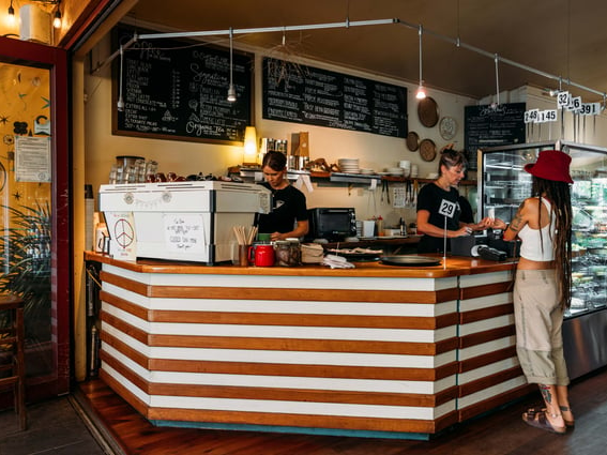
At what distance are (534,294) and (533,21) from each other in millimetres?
3192

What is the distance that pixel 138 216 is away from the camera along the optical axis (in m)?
2.93

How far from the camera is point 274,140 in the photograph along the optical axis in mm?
4804

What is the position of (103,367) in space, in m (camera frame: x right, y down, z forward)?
(-1.48, 1.04, 3.47)

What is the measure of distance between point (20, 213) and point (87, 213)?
0.44 m

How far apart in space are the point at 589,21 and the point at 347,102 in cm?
261

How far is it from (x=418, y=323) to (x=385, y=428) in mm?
608

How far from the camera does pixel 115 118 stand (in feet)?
12.9

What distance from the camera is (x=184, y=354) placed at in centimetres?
269

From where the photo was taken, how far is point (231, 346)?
8.71 feet

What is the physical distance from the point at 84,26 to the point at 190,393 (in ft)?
7.78

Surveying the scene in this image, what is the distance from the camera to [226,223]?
2.76 meters

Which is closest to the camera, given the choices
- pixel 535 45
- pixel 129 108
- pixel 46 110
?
pixel 46 110

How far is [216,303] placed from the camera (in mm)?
2664

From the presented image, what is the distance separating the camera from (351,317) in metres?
2.58

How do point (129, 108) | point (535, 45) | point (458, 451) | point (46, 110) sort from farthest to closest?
point (535, 45), point (129, 108), point (46, 110), point (458, 451)

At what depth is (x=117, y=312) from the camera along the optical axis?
317 cm

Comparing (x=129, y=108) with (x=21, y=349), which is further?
(x=129, y=108)

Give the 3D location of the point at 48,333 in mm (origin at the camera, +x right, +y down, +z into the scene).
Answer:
(-1881, 782, 3453)

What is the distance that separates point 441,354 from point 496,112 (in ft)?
16.3

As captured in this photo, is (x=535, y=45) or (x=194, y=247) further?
(x=535, y=45)

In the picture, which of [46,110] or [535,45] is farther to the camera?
[535,45]

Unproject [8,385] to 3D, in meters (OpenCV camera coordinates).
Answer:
(-1.85, 0.99, 2.92)
